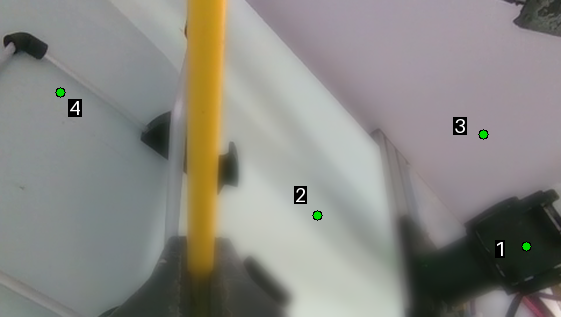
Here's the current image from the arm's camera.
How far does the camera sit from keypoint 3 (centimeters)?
82.6 centimetres from the camera.

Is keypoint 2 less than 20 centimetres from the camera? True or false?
false

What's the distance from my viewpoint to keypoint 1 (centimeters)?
Its depth is about 50.4 centimetres.

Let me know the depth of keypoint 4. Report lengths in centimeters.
The camera is 29.0 centimetres from keypoint 4.

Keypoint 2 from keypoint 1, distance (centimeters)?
approx 20.2 centimetres

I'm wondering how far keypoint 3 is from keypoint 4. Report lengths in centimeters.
I get 69.6 centimetres.

